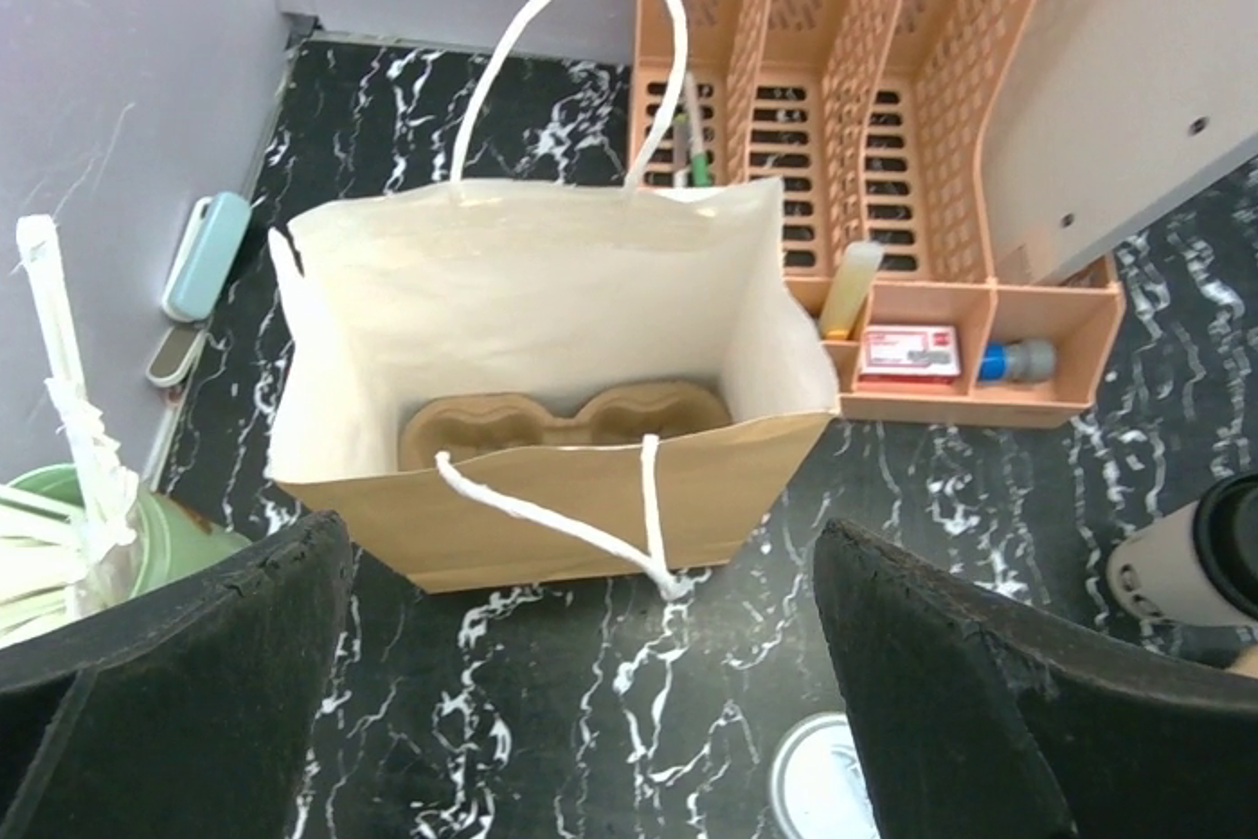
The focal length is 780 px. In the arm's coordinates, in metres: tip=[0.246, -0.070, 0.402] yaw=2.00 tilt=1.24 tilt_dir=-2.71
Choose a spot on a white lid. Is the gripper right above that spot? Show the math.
White lid: pixel (821, 802)
Where the gripper would land: (591, 679)
Gap right in the image ~ 0.140 m
Gap up in the image ~ -0.073 m
Image right, in the arm's axes = (cos(yaw), sin(yaw)) = (cos(2.00), sin(2.00)) = (-0.416, 0.909)
Image up, in the arm's axes = (-sin(yaw), cos(yaw)) = (-0.909, -0.416)
Move = gap right * image right + gap up * image up = 0.140 * (-0.416, 0.909) + (-0.073) * (-0.909, -0.416) = (0.008, 0.158) m
New position = tip + move = (0.246, -0.070) + (0.008, 0.158) = (0.254, 0.088) m
Distance to move = sqrt(0.008**2 + 0.158**2) = 0.158 m
Lined up (within 0.02 m)? 0.158 >= 0.02, so no
